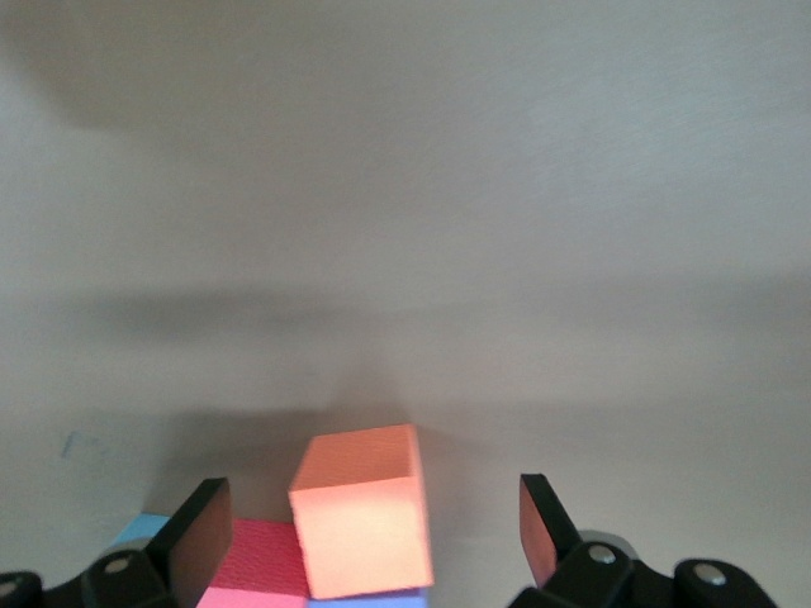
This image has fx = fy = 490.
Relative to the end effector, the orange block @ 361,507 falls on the left.
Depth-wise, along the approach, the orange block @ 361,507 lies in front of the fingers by 6.0 cm.
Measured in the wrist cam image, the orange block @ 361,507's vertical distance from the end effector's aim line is 4.1 cm down.
